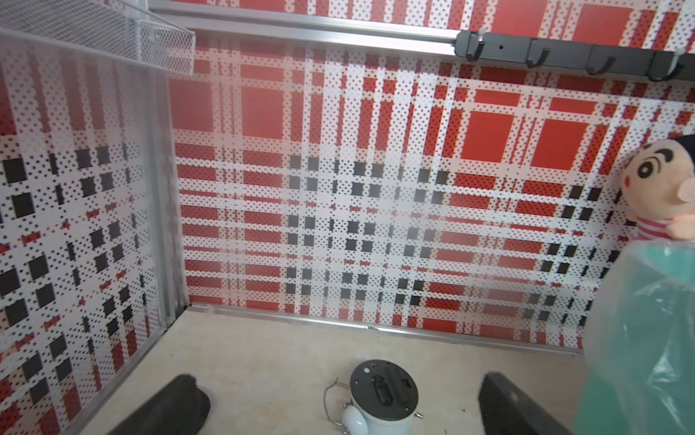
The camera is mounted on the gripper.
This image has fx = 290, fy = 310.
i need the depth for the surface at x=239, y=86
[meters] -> 0.461 m
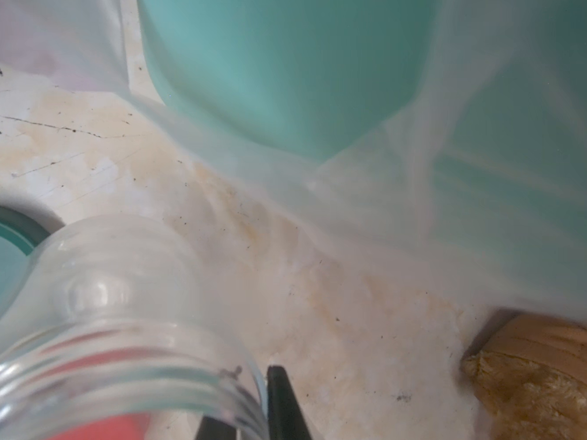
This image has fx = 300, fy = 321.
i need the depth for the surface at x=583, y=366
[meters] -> 0.297 m
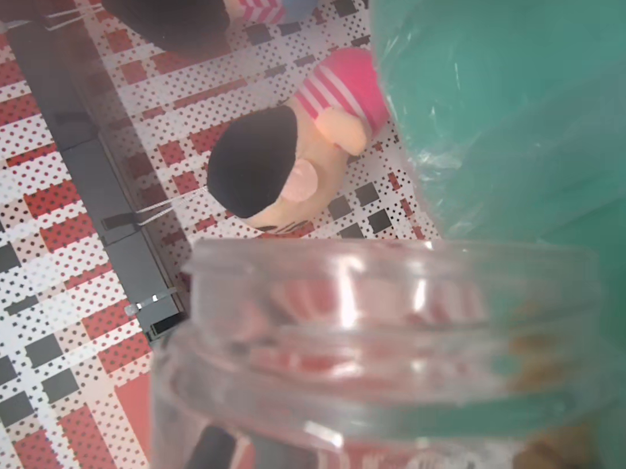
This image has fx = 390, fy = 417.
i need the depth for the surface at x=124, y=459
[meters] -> 0.372 m
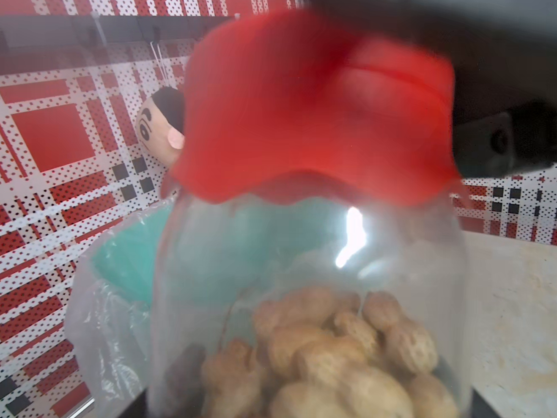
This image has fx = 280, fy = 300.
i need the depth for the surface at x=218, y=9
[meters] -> 0.544 m
